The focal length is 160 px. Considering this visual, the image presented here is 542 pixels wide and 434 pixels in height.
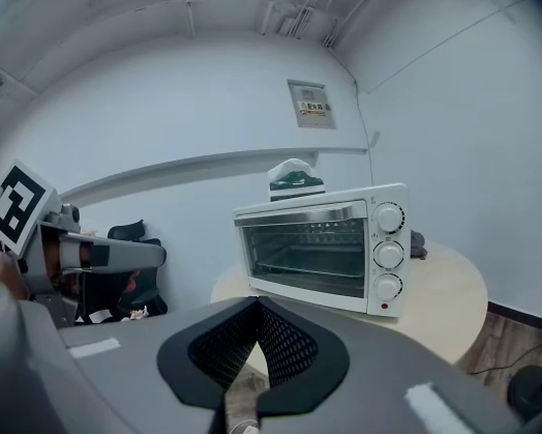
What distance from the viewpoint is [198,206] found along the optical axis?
47.27 inches

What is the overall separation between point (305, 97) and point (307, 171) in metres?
1.353

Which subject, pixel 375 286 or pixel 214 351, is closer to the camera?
pixel 214 351

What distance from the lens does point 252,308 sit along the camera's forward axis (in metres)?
0.094

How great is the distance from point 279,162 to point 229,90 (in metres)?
0.775

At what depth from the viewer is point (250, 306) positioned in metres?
0.093

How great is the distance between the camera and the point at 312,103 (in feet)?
4.363

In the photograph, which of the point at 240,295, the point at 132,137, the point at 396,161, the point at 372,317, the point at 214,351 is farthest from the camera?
the point at 396,161

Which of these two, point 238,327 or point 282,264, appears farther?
point 282,264

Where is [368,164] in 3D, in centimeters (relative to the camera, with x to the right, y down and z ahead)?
(107.0, -57.8, 152.9)

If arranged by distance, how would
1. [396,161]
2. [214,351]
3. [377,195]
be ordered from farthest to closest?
[396,161] → [377,195] → [214,351]

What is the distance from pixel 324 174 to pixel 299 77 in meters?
1.042

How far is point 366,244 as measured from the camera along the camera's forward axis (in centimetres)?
25.6

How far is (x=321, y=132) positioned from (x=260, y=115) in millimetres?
583

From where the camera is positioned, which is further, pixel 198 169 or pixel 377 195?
pixel 198 169

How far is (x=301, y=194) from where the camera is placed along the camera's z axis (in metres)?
0.418

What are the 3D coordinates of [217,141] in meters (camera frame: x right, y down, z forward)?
(-0.402, -0.583, 1.095)

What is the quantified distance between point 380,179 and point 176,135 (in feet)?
6.340

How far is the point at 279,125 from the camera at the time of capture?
123.2cm

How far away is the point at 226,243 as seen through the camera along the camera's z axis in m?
1.268

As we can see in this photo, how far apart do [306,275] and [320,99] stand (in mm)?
1695

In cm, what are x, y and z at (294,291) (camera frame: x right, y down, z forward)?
(6.1, 19.1, 37.6)

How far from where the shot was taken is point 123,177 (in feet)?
3.235
